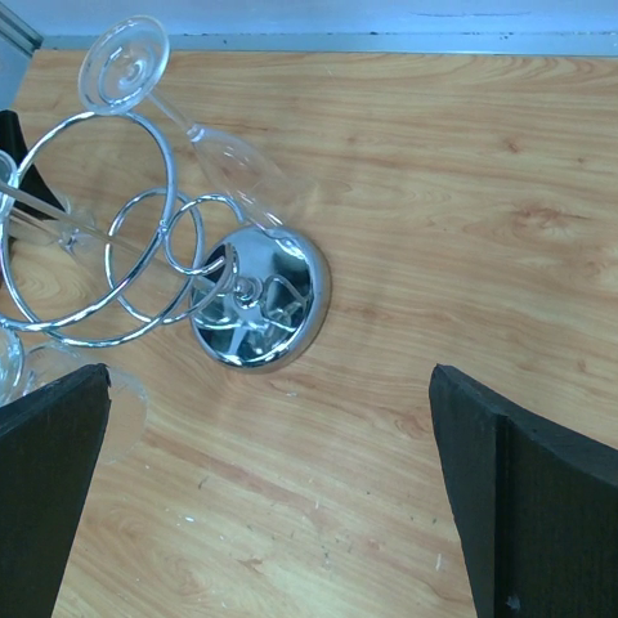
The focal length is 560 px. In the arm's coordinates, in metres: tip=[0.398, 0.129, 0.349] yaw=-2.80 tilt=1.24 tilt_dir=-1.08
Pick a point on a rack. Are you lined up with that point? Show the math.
Rack: at (263, 309)
Spot straight below the gripper: (449, 460)
Error right in the image ≈ -0.152 m
Error up in the image ≈ 0.137 m
Image right, in the arm's axes = (cos(yaw), sin(yaw)) = (cos(-2.80), sin(-2.80)) = (-0.942, -0.335)
Image up, in the arm's axes = (-sin(yaw), cos(yaw)) = (0.335, -0.942)
Move = error right · image right + error up · image up = -0.152 · (-0.942, -0.335) + 0.137 · (0.335, -0.942) = (0.189, -0.078) m
Target = tip + move = (0.398, 0.129) + (0.189, -0.078) = (0.587, 0.051) m
Distance to move = √(0.189² + (-0.078)²) = 0.204 m
Lined up (within 0.02 m)? 0.204 ≥ 0.02, so no
